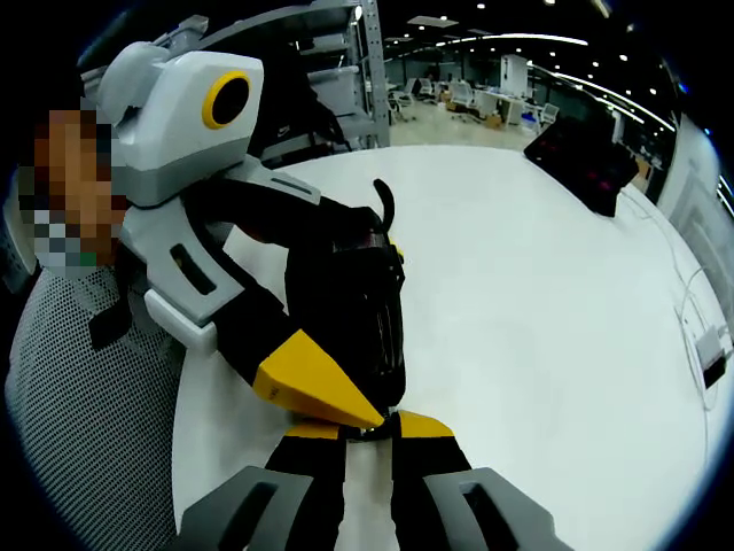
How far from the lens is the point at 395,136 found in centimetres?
231.1

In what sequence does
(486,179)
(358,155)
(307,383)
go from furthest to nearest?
(358,155) > (486,179) > (307,383)

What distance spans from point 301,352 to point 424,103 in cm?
495.3

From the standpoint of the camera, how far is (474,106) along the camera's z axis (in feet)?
9.005

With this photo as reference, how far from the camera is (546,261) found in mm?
186

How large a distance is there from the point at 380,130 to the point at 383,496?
1.036 m

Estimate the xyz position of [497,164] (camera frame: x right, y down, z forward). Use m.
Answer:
(0.208, -0.205, 0.316)

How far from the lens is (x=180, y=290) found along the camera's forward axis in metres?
0.068

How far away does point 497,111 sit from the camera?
2536mm

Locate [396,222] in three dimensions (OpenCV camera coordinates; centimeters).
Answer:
(2.6, -6.7, 22.9)

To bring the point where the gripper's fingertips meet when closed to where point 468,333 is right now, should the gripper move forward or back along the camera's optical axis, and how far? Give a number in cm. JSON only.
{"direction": "forward", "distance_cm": 2.7}

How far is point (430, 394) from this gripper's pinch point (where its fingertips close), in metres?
0.033

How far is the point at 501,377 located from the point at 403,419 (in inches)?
3.15

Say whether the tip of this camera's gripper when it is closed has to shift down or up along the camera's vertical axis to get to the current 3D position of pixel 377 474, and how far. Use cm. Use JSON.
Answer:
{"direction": "down", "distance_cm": 4.1}

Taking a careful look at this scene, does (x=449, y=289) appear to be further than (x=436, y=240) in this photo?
No

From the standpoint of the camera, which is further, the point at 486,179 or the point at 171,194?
the point at 486,179

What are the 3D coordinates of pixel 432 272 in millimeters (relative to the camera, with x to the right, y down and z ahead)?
(50, -14, 186)

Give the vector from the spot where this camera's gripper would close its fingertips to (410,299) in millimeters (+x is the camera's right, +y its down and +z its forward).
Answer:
(25, -56, 48)

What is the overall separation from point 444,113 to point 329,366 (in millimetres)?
4317

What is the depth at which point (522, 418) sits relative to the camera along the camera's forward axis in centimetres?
11.3

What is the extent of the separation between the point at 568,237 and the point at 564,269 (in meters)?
0.064

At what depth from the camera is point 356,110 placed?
0.923 meters

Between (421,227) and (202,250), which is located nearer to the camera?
(202,250)

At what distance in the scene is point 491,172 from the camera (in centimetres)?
29.6

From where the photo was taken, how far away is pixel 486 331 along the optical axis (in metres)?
0.152

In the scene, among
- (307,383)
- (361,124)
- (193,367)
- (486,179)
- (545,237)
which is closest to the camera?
(307,383)

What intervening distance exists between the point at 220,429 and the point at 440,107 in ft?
15.743
